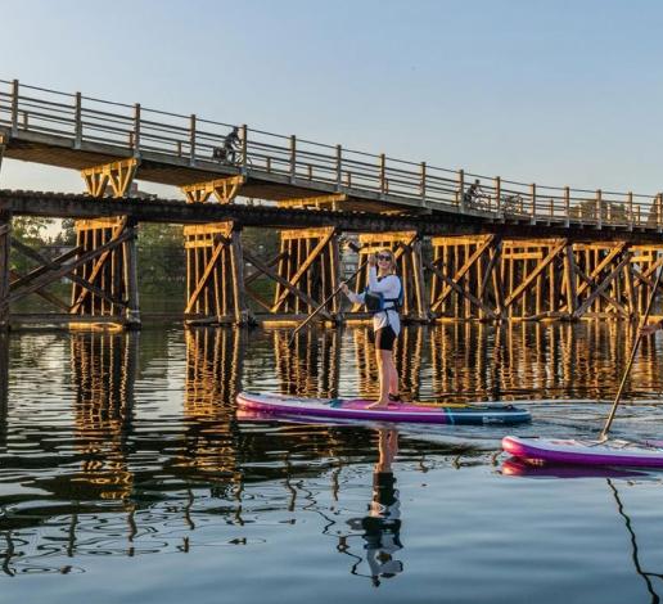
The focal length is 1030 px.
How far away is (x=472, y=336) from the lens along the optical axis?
1168 inches

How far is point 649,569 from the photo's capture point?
16.1ft

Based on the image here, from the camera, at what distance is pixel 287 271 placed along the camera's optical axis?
3568 cm

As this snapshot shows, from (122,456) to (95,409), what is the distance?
11.0ft

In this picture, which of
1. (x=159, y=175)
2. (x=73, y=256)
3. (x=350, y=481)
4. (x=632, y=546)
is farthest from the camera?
(x=159, y=175)

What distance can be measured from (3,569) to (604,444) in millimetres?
5128

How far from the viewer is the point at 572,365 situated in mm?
18661

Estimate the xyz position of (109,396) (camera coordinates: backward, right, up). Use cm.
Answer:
(-1258, -272, -116)

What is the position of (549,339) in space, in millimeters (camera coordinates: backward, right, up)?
(-27675, 5830, -1011)

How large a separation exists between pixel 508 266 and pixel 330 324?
11721 mm

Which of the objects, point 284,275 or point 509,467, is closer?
point 509,467

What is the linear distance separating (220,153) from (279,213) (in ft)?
15.1

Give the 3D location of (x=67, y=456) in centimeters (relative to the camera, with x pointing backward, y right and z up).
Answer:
(-799, -205, -120)

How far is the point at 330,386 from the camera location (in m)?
14.5

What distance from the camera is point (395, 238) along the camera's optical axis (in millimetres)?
36027

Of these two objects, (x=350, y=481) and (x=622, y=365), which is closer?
(x=350, y=481)

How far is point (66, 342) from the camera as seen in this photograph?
24.1 m

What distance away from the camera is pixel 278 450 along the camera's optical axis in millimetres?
8512

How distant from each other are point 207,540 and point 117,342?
19.0m

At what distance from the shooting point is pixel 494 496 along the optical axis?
668 centimetres

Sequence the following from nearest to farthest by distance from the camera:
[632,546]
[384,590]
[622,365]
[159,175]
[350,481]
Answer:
1. [384,590]
2. [632,546]
3. [350,481]
4. [622,365]
5. [159,175]

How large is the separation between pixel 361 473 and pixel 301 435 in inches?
82.4

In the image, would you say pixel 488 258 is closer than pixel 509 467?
No
